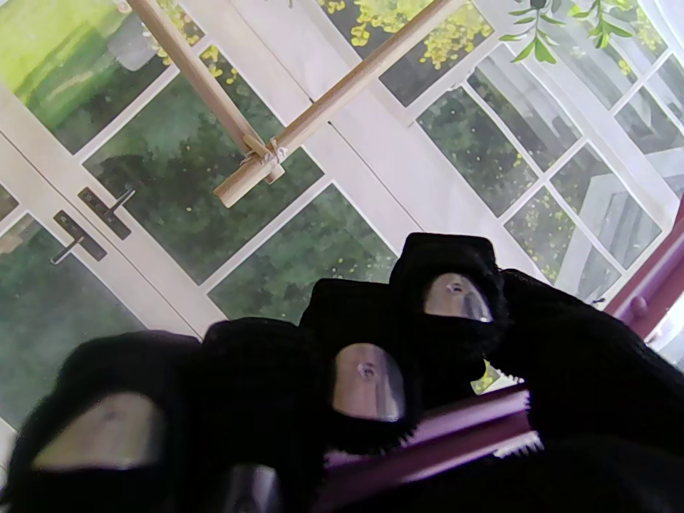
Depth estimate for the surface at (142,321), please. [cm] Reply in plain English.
Its depth is about 48.7 centimetres.
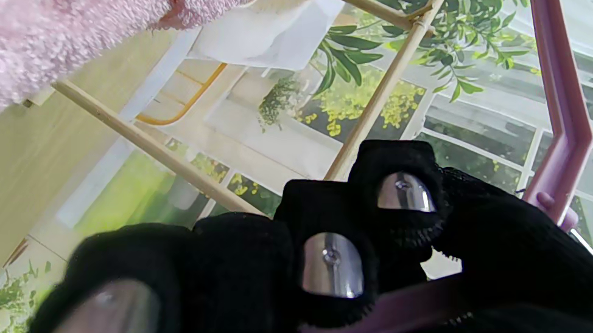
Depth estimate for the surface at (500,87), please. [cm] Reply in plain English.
Its depth is about 58.3 centimetres.
